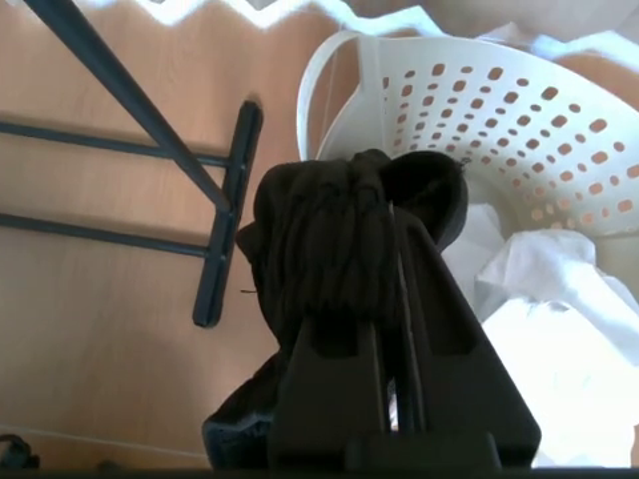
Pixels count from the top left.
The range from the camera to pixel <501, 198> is 70.6 cm.
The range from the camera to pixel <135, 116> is 40.2 cm.
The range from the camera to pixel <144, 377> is 71.3 cm.
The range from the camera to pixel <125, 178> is 78.4 cm.
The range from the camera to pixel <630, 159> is 48.4 cm.
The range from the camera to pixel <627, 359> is 34.5 cm.
